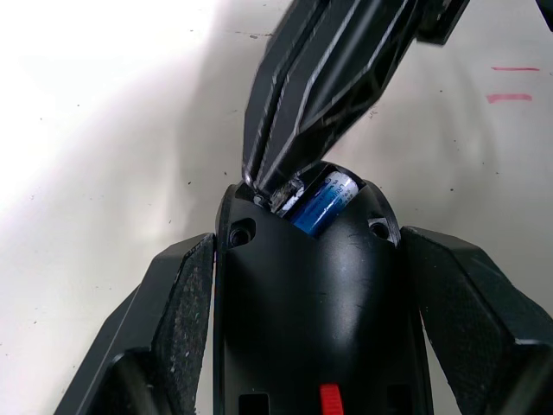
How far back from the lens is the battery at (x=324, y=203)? 9.3cm
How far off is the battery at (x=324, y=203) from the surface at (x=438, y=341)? 4.4cm
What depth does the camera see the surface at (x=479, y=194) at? 14.3cm
